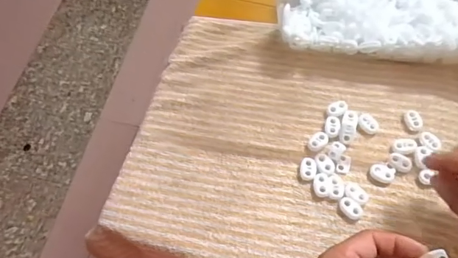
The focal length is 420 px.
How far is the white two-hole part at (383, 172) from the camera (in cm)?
39.7
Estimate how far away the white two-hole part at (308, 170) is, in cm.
40.2
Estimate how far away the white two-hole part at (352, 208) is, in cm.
38.1
